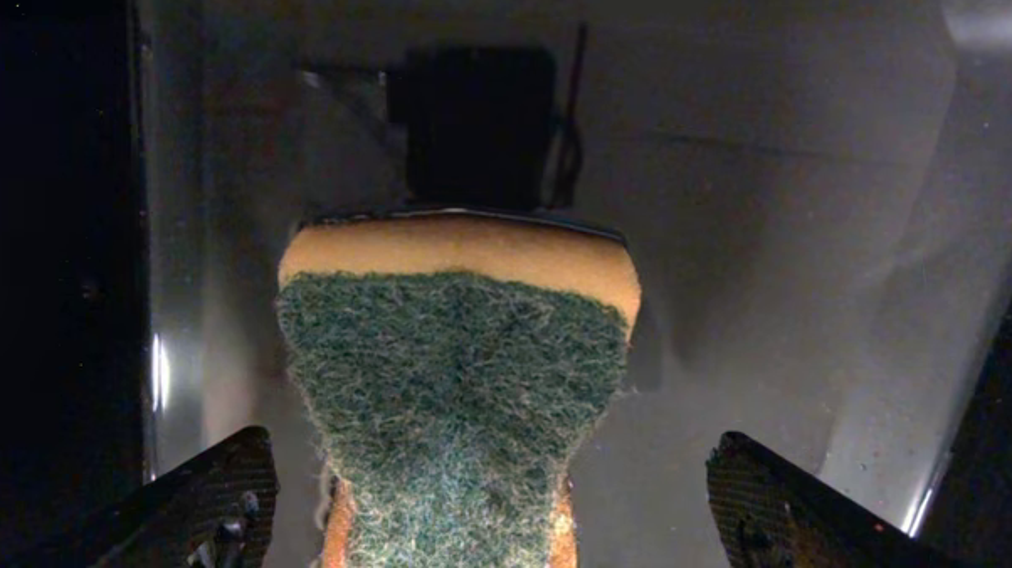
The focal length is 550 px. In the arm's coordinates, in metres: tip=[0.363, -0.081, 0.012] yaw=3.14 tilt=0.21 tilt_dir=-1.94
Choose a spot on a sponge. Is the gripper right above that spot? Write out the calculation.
Sponge: at (458, 316)
Where the gripper would land: (486, 458)
Error right in the image ≈ -0.005 m
Error up in the image ≈ 0.029 m
Image right, in the arm's axes = (cos(yaw), sin(yaw)) = (cos(3.14), sin(3.14)) = (-1.000, 0.002)
Image up, in the arm's axes = (-sin(yaw), cos(yaw)) = (-0.002, -1.000)
Move = error right × image right + error up × image up = -0.005 × (-1.000, 0.002) + 0.029 × (-0.002, -1.000) = (0.005, -0.029) m
Target = tip + move = (0.363, -0.081) + (0.005, -0.029) = (0.368, -0.110) m
Distance to move = √(0.005² + (-0.029)²) = 0.029 m
Lined up (within 0.02 m)? 0.029 ≥ 0.02, so no
